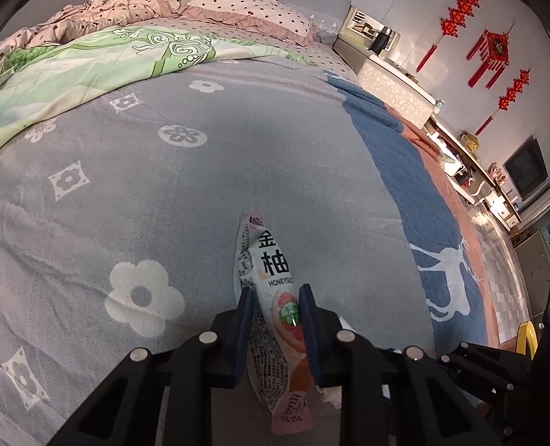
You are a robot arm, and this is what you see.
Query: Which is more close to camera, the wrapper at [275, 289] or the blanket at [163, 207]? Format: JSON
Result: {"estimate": "wrapper"}
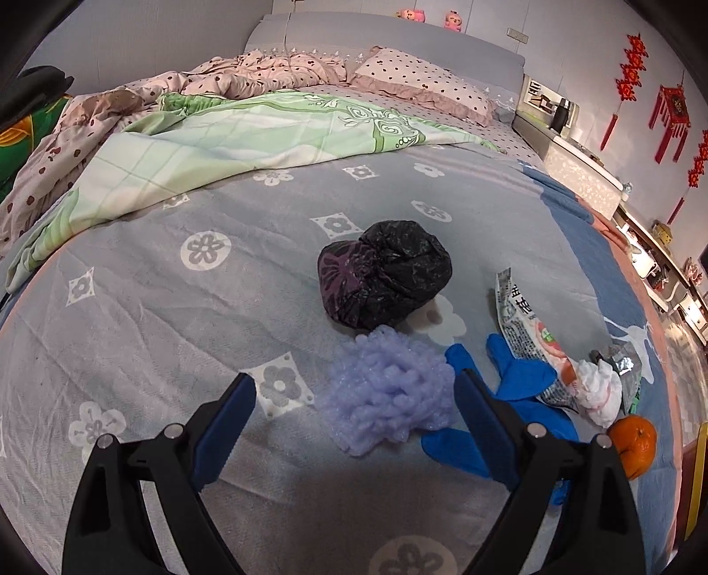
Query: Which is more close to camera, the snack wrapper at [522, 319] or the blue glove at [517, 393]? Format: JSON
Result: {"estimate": "blue glove"}
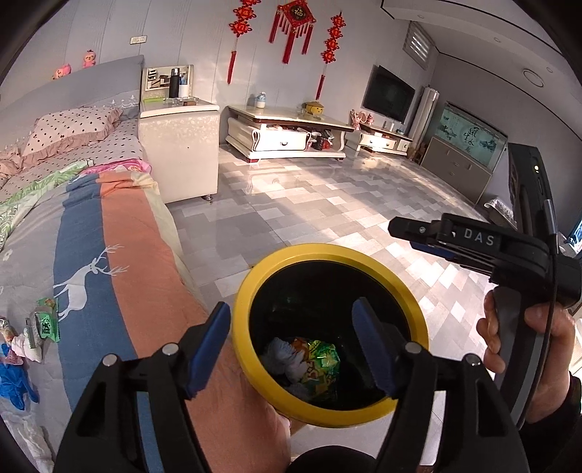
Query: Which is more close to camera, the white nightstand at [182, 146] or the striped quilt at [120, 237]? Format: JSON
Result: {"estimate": "striped quilt"}
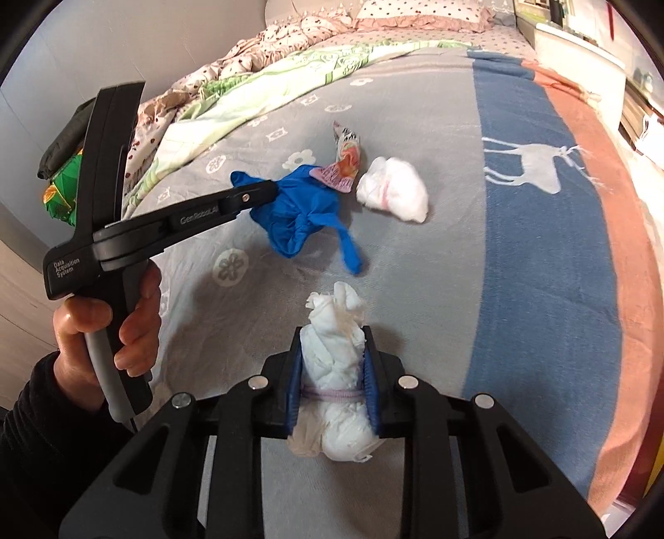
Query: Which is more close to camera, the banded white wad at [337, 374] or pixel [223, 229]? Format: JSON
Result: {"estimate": "banded white wad at [337, 374]"}
